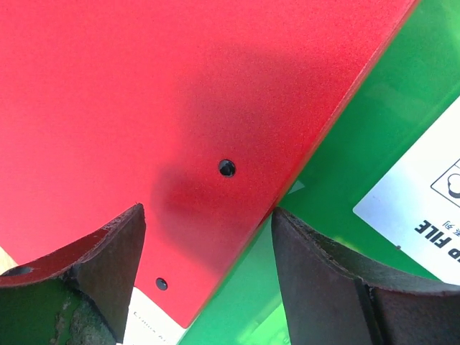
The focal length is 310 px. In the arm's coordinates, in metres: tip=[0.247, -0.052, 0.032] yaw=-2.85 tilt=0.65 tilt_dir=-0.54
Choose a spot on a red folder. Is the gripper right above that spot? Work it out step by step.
Red folder: at (121, 93)
Spot straight below the gripper: (208, 211)
Offset right in the picture ≈ -0.050 m
Offset up in the picture ≈ 0.052 m
Picture right, in the arm's axes = (cos(yaw), sin(yaw)) = (cos(-2.85), sin(-2.85)) = (-0.958, -0.287)
Picture up, in the arm's axes = (-sin(yaw), cos(yaw)) = (0.287, -0.958)
Move = offset right * picture right + offset up * picture up = -0.050 * (-0.958, -0.287) + 0.052 * (0.287, -0.958) = (0.063, -0.035) m
Target = tip + move = (0.247, -0.052) + (0.063, -0.035) = (0.310, -0.087) m
Distance to move = sqrt(0.063^2 + (-0.035)^2) = 0.072 m
Lined up (within 0.02 m)? 0.072 >= 0.02, so no
